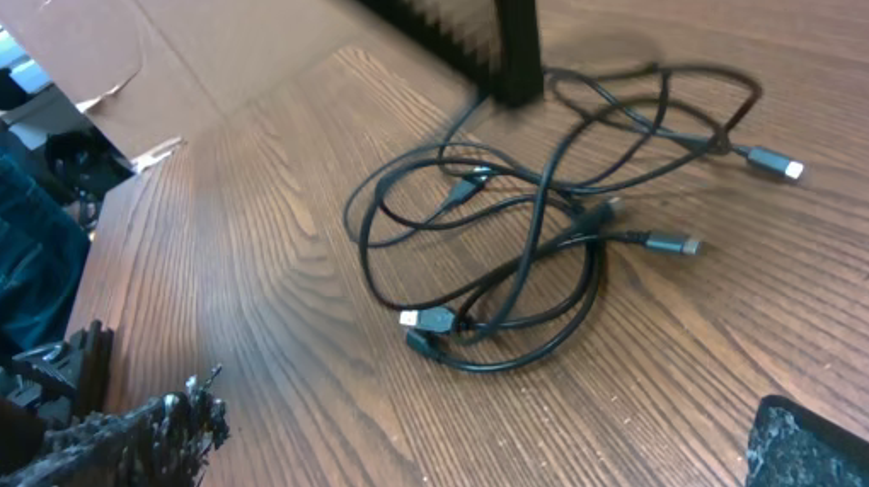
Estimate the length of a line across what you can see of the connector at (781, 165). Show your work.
True size: about 3.1 cm
Opposite edges: (749, 153), (801, 173)
Size in pixels = sqrt((801 - 749)^2 + (173 - 153)^2) = 56 px
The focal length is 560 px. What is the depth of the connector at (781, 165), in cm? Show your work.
Depth = focal length * true size / size in pixels = 560 * 3.1 / 56 = 31.0 cm
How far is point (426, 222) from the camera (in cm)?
42.9
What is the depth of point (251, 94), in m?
0.842
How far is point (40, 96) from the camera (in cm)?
114.7
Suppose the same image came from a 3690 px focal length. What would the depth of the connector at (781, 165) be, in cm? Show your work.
Depth = focal length * true size / size in pixels = 3690 * 3.1 / 56 = 204.3 cm
